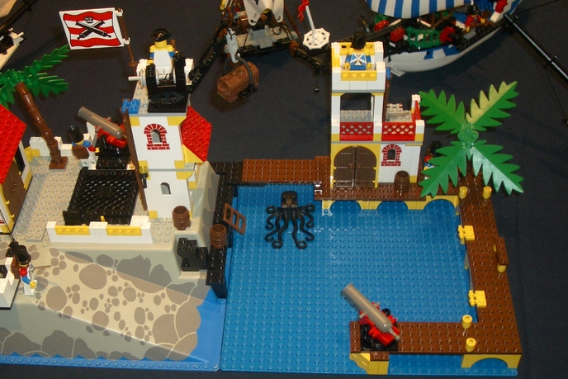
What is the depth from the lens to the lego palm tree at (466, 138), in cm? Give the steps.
Edge pixels: (509, 83), (509, 194)
Physical size across the line of sight ≈ 10.5 cm
Apparent size = 194 - 83 = 111 px
Focal length ≈ 780 px
Distance from the camera = focal length · physical size / apparent size = 780 · 10.5 / 111 = 73.8 cm
